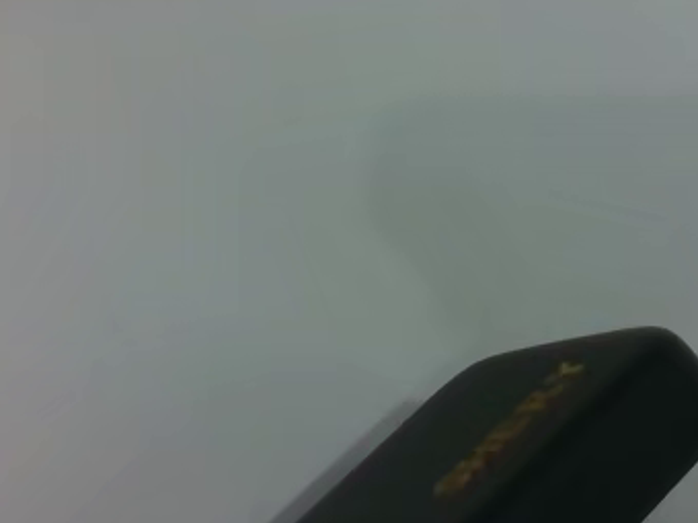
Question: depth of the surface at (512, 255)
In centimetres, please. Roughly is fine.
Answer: 26 centimeters.

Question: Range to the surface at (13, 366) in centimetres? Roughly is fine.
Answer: 25 centimeters.

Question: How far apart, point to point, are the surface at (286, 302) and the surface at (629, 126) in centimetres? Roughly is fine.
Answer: 9 centimeters.

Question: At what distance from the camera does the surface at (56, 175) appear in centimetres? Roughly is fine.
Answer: 27 centimeters.

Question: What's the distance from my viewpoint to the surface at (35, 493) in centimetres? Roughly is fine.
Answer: 23 centimeters.

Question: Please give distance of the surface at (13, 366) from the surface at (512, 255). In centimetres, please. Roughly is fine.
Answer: 10 centimeters.

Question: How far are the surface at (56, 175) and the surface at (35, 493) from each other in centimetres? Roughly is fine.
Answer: 7 centimeters.

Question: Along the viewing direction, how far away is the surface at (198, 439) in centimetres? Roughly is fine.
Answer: 24 centimeters.

